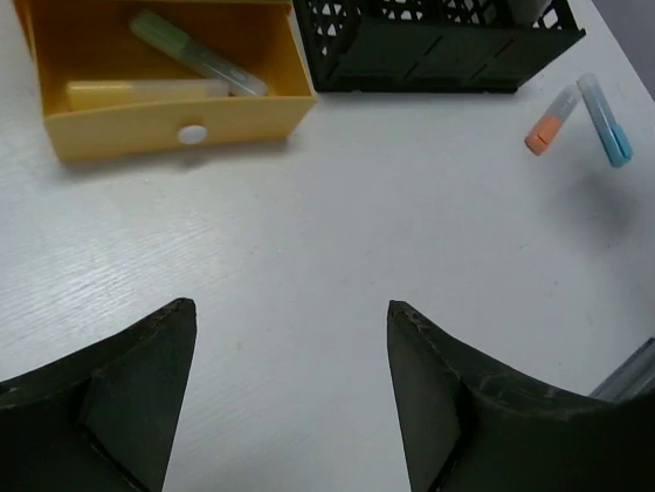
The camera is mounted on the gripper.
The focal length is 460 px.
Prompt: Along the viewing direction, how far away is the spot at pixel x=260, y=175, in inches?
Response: 15.1 inches

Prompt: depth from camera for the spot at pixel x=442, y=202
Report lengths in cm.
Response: 44.9 centimetres

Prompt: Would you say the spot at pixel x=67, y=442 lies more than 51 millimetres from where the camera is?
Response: yes

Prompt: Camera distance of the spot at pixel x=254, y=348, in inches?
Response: 13.4 inches

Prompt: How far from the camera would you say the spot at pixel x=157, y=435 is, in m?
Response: 0.109 metres

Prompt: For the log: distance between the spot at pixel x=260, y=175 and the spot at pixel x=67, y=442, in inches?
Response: 12.9 inches

